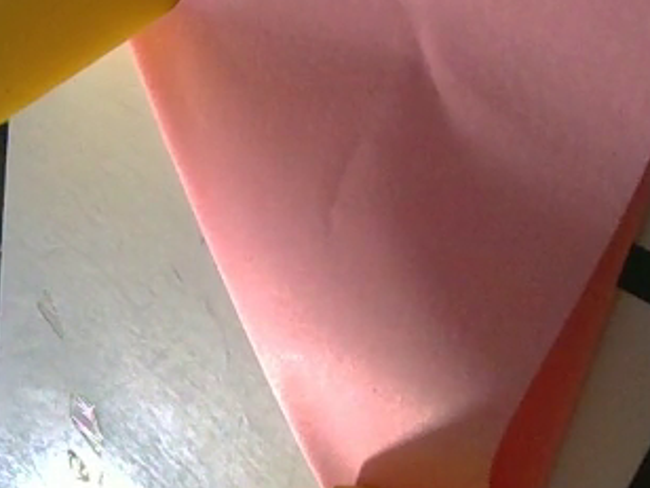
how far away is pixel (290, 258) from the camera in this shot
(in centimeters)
roughly 9.0cm
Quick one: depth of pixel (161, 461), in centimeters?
roughly 11.7cm
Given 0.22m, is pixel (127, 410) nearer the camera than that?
yes
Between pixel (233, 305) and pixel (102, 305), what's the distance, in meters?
roughly 0.027m
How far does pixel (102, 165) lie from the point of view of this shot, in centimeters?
roughly 10.9cm
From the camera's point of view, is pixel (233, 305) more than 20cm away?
no
